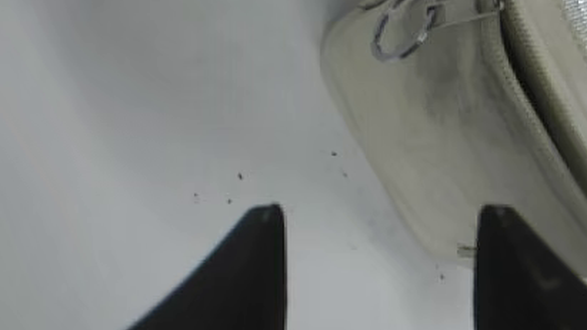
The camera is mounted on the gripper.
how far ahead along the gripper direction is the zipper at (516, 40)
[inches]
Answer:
Approximately 3.7 in.
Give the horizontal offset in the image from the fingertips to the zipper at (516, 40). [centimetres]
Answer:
Right by 4.1 cm.
